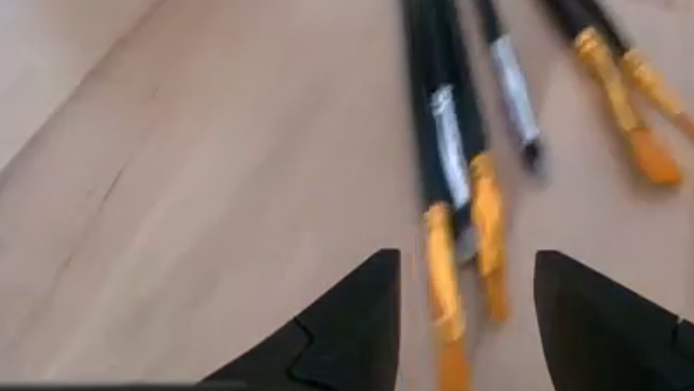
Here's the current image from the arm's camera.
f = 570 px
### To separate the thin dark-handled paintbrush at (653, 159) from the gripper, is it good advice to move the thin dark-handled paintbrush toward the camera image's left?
No

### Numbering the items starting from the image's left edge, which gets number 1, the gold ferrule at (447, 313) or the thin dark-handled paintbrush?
The gold ferrule

